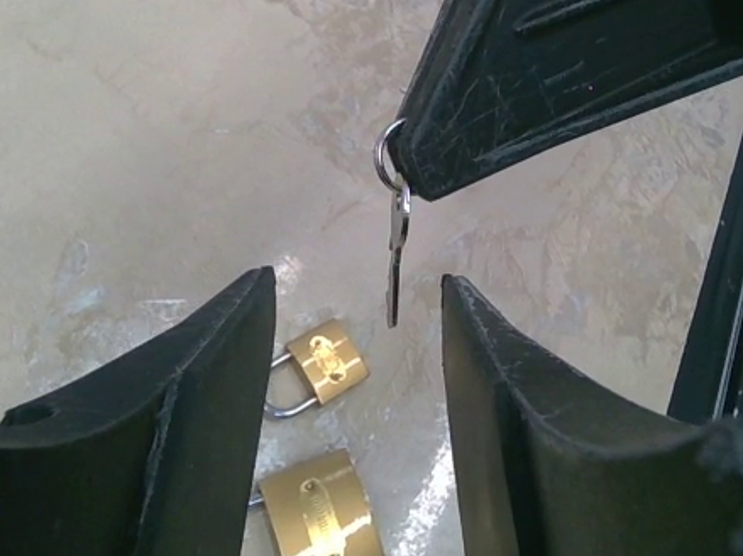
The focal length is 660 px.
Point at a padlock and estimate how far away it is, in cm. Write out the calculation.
Location: (324, 354)
Opposite edges: (289, 342), (325, 403)
Size in the image = sqrt((325 - 289)^2 + (403 - 342)^2) = 71 px
Real size: about 3.6 cm
Depth = focal length * real size / size in the image = 660 * 3.6 / 71 = 33.5 cm
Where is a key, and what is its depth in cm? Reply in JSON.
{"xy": [403, 198], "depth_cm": 12.9}
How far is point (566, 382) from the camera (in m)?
0.09
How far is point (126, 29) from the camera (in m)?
0.42
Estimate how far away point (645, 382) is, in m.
0.41
